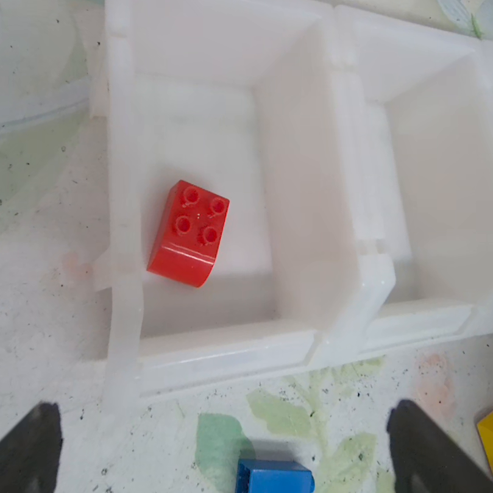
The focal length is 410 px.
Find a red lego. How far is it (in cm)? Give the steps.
Position in the image: (187, 242)
Endpoints: (175, 280), (203, 189)
Apparent span = √((203 - 175)² + (280 - 189)²) = 95 px
Actual span ≈ 4.8 cm
Distance = focal length × actual span / apparent span = 410 × 4.8 / 95 = 20.7 cm
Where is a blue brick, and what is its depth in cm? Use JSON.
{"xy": [276, 485], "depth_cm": 21.2}
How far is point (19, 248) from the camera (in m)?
0.203
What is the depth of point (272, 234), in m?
0.256
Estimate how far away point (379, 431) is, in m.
0.261
